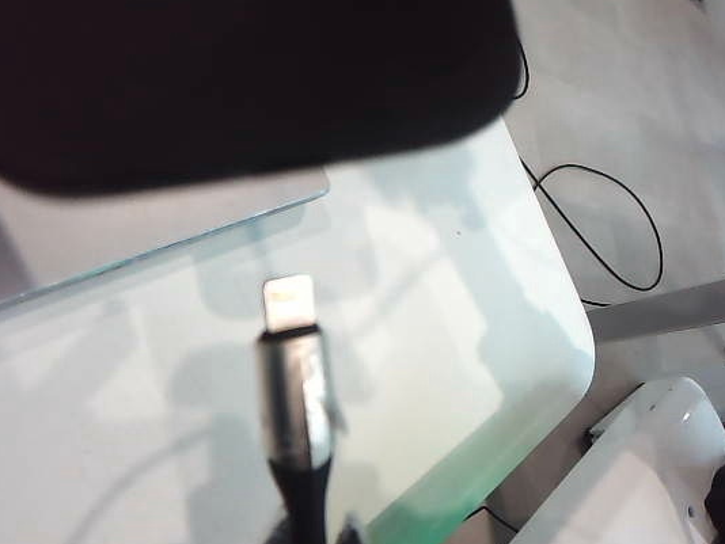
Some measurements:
Q: Roughly how far is the spot at pixel (105, 247) from the spot at pixel (355, 246) in the actual scene?
A: They're about 5.4 in apart.
Q: Taking 100 in as the threshold, is the spot at pixel (649, 239) beyond it from the camera? Reply YES or NO.
A: NO
Q: When you look at this photo, can you tell me which of the two, the spot at pixel (661, 38) or the spot at pixel (611, 92), is positioned farther away from the camera that took it?
A: The spot at pixel (661, 38), I'd say.
Q: camera to the spot at pixel (140, 543) distance pls
A: The spot at pixel (140, 543) sits about 9.1 in away.
Q: Is the spot at pixel (355, 246) or is the spot at pixel (105, 247) the farther one from the camera?
A: I'd go with the spot at pixel (355, 246).
Q: How far into the scene is the spot at pixel (209, 533), counting from the camera?
A: The camera is 9.7 in from the spot at pixel (209, 533).
Q: Taking depth into account, what's the distance between the spot at pixel (209, 533) and the spot at pixel (611, 92)?
A: The distance is about 74.4 in.
